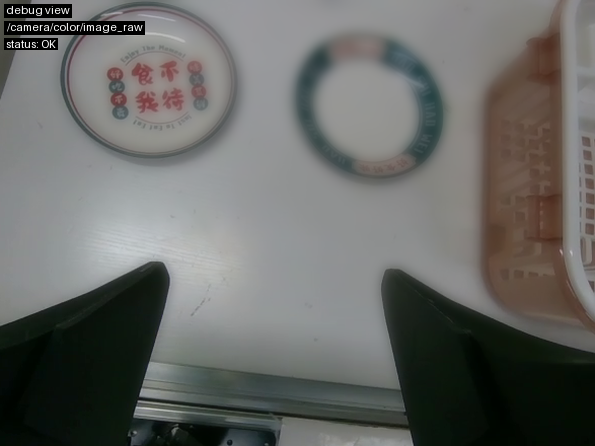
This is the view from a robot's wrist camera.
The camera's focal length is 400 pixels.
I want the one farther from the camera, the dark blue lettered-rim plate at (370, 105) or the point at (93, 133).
the dark blue lettered-rim plate at (370, 105)

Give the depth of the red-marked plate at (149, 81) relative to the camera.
18.7 inches

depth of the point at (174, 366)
16.9 inches

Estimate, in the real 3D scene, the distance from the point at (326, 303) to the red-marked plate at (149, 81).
13.4 inches

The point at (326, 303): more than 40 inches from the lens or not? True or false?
false

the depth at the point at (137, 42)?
18.9 inches

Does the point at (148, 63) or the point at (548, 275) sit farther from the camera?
the point at (148, 63)

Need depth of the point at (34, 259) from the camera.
16.5 inches

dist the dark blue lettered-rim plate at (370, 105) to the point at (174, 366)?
15.9 inches

